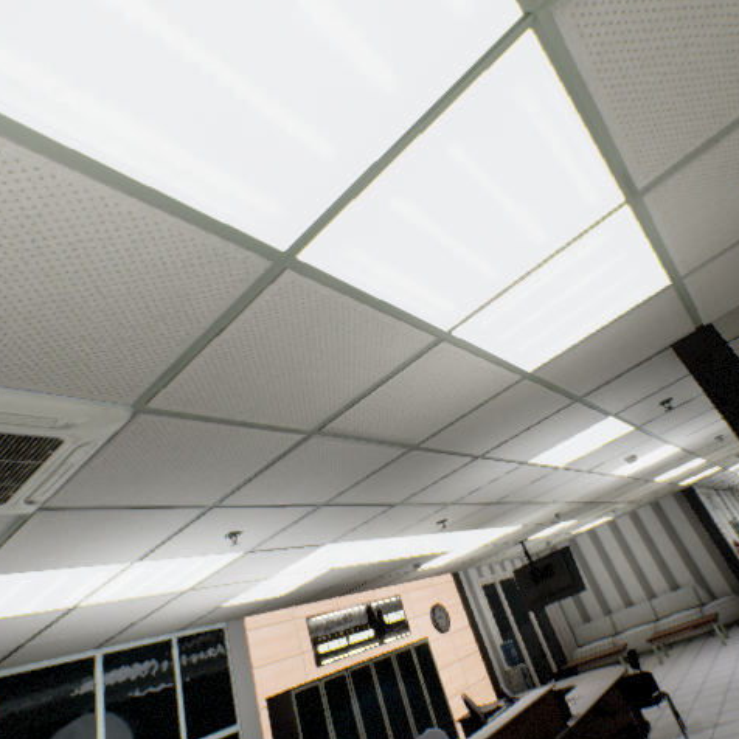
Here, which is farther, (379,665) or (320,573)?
(379,665)

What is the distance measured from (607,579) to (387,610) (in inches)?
317

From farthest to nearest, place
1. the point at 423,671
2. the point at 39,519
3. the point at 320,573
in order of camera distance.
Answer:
1. the point at 423,671
2. the point at 320,573
3. the point at 39,519

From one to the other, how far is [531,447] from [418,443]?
1598mm

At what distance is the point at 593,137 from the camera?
1626 mm

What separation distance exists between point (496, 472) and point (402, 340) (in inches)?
124

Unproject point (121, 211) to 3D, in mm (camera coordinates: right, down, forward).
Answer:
(-655, -423, 1371)

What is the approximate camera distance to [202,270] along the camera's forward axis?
1.63m

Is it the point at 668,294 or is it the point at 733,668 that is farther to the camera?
the point at 733,668

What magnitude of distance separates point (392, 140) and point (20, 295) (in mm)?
1164

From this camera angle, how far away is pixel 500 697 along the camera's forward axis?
9661mm

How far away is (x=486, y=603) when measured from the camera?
12084 millimetres

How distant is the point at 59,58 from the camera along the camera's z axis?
104cm

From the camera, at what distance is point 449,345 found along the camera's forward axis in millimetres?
2511

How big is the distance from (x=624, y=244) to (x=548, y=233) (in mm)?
502

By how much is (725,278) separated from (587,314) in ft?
3.18

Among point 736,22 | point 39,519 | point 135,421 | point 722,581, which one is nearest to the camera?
point 736,22

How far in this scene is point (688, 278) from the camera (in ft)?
8.81

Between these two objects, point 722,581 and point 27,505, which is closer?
point 27,505

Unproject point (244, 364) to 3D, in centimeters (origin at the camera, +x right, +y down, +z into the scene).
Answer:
(-51, -3, 212)

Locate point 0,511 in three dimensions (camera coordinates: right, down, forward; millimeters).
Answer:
(-1699, 656, 2452)

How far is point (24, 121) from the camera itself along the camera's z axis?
1124 mm

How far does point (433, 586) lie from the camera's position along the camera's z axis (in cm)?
1105
